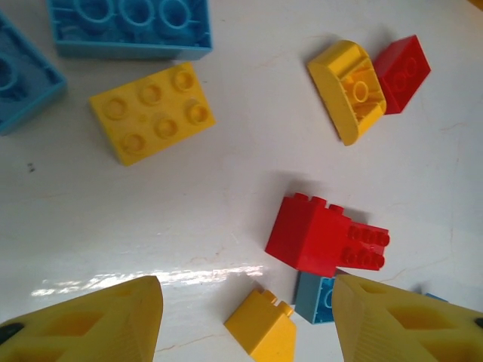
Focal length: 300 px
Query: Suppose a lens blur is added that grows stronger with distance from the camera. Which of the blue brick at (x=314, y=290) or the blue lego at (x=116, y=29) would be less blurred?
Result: The blue lego.
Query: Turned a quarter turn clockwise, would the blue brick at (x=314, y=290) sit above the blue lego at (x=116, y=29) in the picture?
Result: No.
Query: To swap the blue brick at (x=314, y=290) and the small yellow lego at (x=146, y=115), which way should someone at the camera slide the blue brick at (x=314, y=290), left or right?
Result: Left.
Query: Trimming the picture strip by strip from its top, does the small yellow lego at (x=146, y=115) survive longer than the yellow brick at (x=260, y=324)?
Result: No.
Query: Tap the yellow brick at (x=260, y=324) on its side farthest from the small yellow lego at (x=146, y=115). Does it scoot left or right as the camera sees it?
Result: Left.
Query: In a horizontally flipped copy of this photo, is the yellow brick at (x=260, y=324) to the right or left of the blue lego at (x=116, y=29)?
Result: Left.
